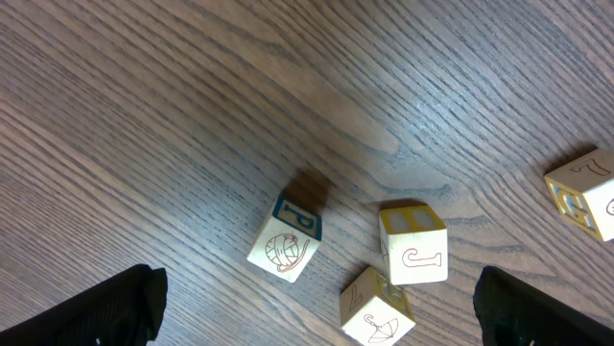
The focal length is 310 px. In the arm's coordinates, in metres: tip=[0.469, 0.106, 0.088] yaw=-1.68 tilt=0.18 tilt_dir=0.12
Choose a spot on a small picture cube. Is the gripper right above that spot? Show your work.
Small picture cube: pixel (286, 243)
Where the gripper would land: (313, 187)
Error right in the image ≈ -0.013 m
Error up in the image ≈ -0.021 m
Image right, in the arm's axes = (cos(yaw), sin(yaw)) = (cos(-1.68), sin(-1.68)) = (-0.109, -0.994)
Image up, in the arm's axes = (-sin(yaw), cos(yaw)) = (0.994, -0.109)
Move = error right * image right + error up * image up = -0.013 * (-0.109, -0.994) + (-0.021) * (0.994, -0.109) = (-0.019, 0.015) m
New position = tip + move = (0.469, 0.106) + (-0.019, 0.015) = (0.450, 0.121) m
Length of the move = sqrt((-0.019)^2 + 0.015^2) = 0.024 m
Lined up (within 0.02 m)? 0.024 >= 0.02, so no
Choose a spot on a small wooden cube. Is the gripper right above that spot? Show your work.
Small wooden cube: pixel (413, 227)
Where the gripper would land: (313, 187)
Error right in the image ≈ 0.053 m
Error up in the image ≈ -0.011 m
Image right, in the arm's axes = (cos(yaw), sin(yaw)) = (cos(-1.68), sin(-1.68)) = (-0.109, -0.994)
Image up, in the arm's axes = (-sin(yaw), cos(yaw)) = (0.994, -0.109)
Move = error right * image right + error up * image up = 0.053 * (-0.109, -0.994) + (-0.011) * (0.994, -0.109) = (-0.017, -0.051) m
New position = tip + move = (0.469, 0.106) + (-0.017, -0.051) = (0.452, 0.055) m
Length of the move = sqrt((-0.017)^2 + (-0.051)^2) = 0.054 m
Lined up (within 0.02 m)? 0.054 >= 0.02, so no
